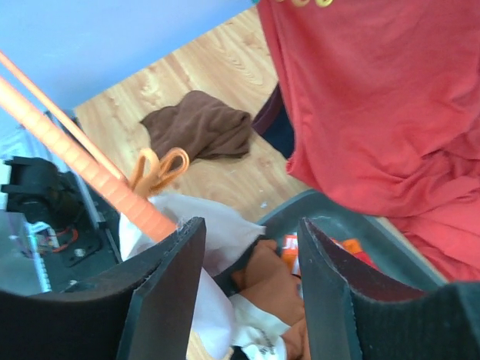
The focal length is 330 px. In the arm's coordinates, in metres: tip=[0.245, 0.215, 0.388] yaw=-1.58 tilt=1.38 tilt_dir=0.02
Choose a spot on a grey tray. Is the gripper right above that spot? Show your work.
Grey tray: pixel (345, 225)
Going straight down, the gripper lands at: (301, 323)
Error right in the picture ≈ 0.077 m
Error up in the picture ≈ 0.143 m
Picture right, in the arm's axes = (cos(yaw), sin(yaw)) = (cos(-1.58), sin(-1.58)) = (-0.009, -1.000)
Picture up, in the arm's axes = (-sin(yaw), cos(yaw)) = (1.000, -0.009)
Move = error right · picture right + error up · picture up = 0.077 · (-0.009, -1.000) + 0.143 · (1.000, -0.009) = (0.142, -0.078) m
Goal = tip + move = (0.245, 0.215) + (0.142, -0.078) = (0.387, 0.137) m
Length of the move = √(0.142² + (-0.078)²) = 0.162 m
Lined up (within 0.02 m)? 0.162 ≥ 0.02, so no
